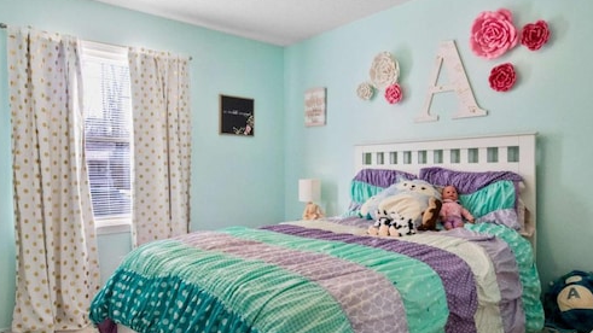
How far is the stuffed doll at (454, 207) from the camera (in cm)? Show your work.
Edges: (441, 190), (463, 226)
Physical span ≈ 27.5 cm
Span in the image = √((463 - 441)² + (226 - 190)²) = 42 px
Focal length ≈ 390 px
Distance from the camera = focal length × physical span / span in the image = 390 × 27.5 / 42 = 255.4 cm
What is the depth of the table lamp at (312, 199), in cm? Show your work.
Edges: (308, 178), (312, 220)
Physical span ≈ 40.7 cm
Span in the image = √((312 - 308)² + (220 - 178)²) = 42 px
Distance from the camera = focal length × physical span / span in the image = 390 × 40.7 / 42 = 377.9 cm
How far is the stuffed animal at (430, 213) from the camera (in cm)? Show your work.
Edges: (435, 199), (426, 230)
Physical span ≈ 20.7 cm
Span in the image = √((435 - 426)² + (230 - 199)²) = 32 px
Distance from the camera = focal length × physical span / span in the image = 390 × 20.7 / 32 = 252.3 cm
